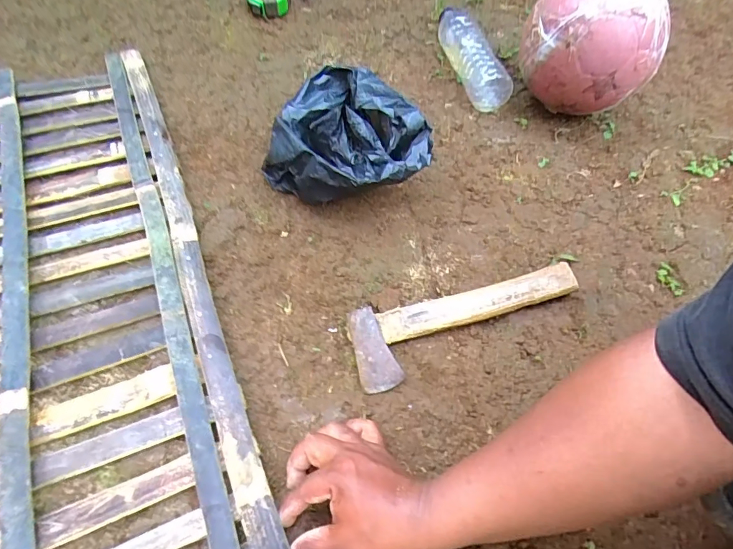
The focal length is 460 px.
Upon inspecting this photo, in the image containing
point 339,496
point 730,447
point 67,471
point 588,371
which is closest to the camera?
point 730,447

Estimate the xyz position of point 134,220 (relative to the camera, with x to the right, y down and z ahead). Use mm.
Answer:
(-290, -67, 573)

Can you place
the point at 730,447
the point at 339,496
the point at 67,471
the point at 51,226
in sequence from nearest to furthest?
the point at 730,447 < the point at 339,496 < the point at 67,471 < the point at 51,226

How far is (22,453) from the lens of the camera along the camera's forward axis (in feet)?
1.32

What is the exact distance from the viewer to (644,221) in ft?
2.04

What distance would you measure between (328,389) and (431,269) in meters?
0.19

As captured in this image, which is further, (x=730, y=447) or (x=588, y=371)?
(x=588, y=371)

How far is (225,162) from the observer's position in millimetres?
657

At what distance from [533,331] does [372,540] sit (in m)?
0.28

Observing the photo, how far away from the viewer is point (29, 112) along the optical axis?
677 millimetres

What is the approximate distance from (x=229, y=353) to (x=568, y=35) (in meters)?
0.58

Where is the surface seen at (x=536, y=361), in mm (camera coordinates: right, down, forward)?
(185, 96, 500)

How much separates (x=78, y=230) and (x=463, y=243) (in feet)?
1.57

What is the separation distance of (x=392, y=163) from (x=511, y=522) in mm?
387

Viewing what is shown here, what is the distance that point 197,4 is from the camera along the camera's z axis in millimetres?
896

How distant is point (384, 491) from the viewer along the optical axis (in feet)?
1.19

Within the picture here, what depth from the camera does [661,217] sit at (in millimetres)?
627

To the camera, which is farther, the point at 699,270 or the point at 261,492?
the point at 699,270

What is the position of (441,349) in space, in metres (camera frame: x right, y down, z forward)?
(0.083, 0.083, 0.506)

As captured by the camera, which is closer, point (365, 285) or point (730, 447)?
point (730, 447)

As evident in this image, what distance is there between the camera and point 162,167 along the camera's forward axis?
24.29 inches

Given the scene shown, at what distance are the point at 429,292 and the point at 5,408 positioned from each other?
1.429 feet

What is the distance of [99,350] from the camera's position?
1.553 ft
